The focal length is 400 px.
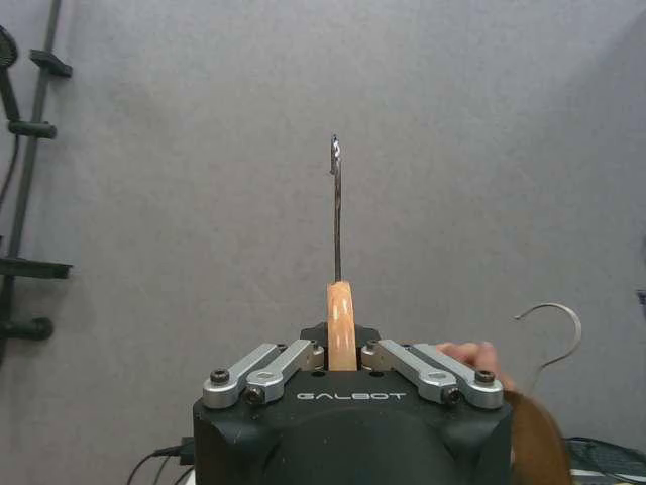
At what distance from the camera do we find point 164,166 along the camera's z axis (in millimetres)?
1107

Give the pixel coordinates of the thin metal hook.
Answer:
(337,206)

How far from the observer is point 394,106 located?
1.168 meters

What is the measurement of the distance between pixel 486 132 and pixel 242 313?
2.921ft

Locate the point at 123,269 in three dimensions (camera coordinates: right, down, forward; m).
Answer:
(-0.535, 0.067, 1.079)

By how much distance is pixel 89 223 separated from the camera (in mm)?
1081

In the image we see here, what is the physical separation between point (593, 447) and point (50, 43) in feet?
6.169

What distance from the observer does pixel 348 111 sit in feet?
3.795

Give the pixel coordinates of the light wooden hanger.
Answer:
[341, 326]

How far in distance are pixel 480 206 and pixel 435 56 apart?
475 millimetres

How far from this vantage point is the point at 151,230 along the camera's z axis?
1.092 m

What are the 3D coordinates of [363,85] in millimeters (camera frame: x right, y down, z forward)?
(132, -471, 1166)

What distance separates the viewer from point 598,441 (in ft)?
3.792

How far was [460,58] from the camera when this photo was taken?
3.920 feet

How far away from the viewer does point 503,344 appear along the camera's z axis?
1140 millimetres

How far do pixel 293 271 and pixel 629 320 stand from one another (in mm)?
1018
